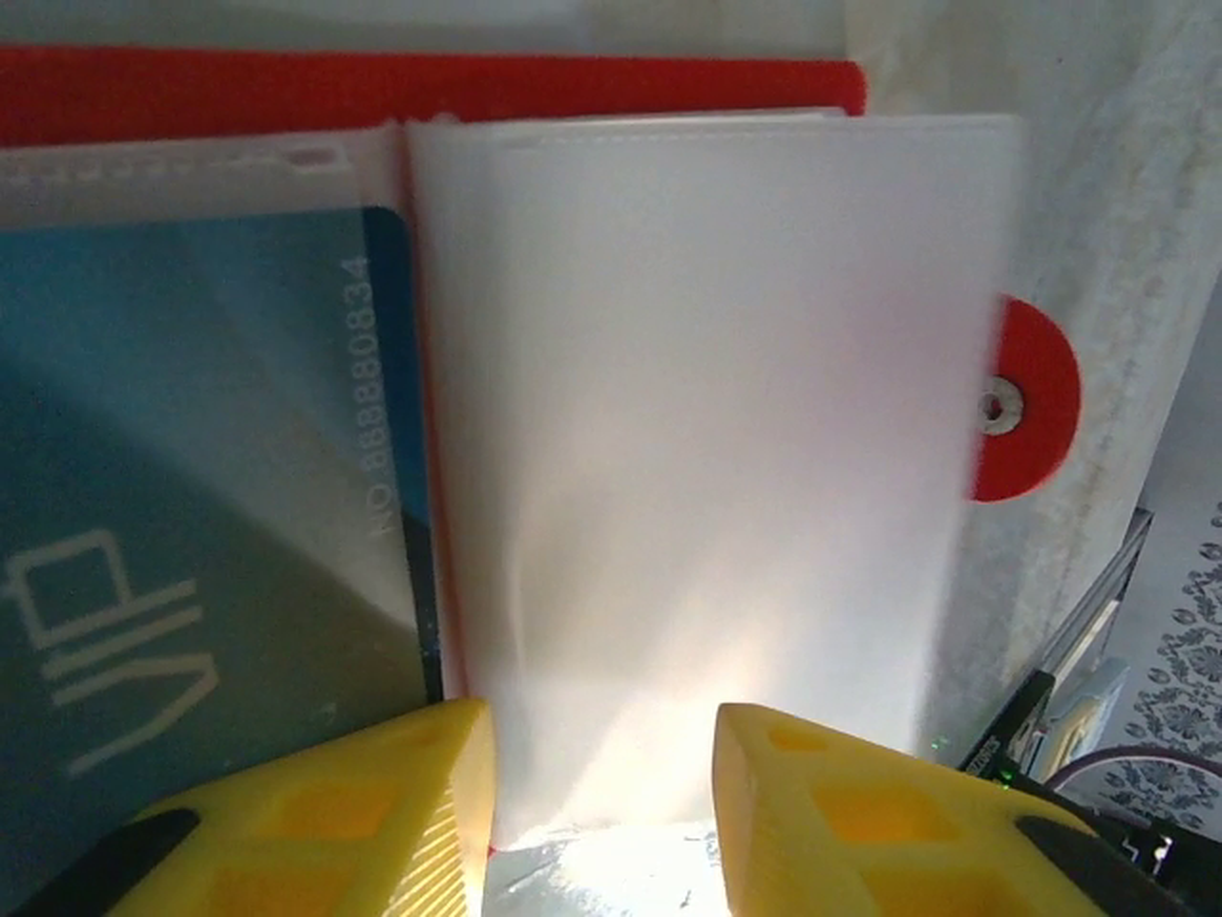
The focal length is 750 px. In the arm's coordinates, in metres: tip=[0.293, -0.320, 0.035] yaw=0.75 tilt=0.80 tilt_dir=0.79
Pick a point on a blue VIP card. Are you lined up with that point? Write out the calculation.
Blue VIP card: at (193, 554)
Spot straight below the gripper: (554, 703)
Error right in the picture ≈ -0.037 m
Error up in the picture ≈ 0.037 m
Picture right, in the arm's axes = (cos(yaw), sin(yaw)) = (cos(0.75), sin(0.75)) = (0.732, 0.682)
Picture up, in the arm's axes = (-sin(yaw), cos(yaw)) = (-0.682, 0.732)
Move = error right × picture right + error up × picture up = -0.037 × (0.732, 0.682) + 0.037 × (-0.682, 0.732) = (-0.052, 0.002) m
New position = tip + move = (0.293, -0.320) + (-0.052, 0.002) = (0.241, -0.318) m
Length of the move = √((-0.052)² + 0.002²) = 0.052 m
Lined up (within 0.02 m)? 0.052 ≥ 0.02, so no
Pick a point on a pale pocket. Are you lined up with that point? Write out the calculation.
Pale pocket: at (697, 440)
Spot straight below the gripper: (554, 703)
Error right in the picture ≈ 0.022 m
Error up in the picture ≈ 0.033 m
Picture right, in the arm's axes = (cos(yaw), sin(yaw)) = (cos(0.75), sin(0.75)) = (0.732, 0.682)
Picture up, in the arm's axes = (-sin(yaw), cos(yaw)) = (-0.682, 0.732)
Move = error right × picture right + error up × picture up = 0.022 × (0.732, 0.682) + 0.033 × (-0.682, 0.732) = (-0.006, 0.039) m
New position = tip + move = (0.293, -0.320) + (-0.006, 0.039) = (0.287, -0.281) m
Length of the move = √((-0.006)² + 0.039²) = 0.039 m
Lined up (within 0.02 m)? 0.039 ≥ 0.02, so no
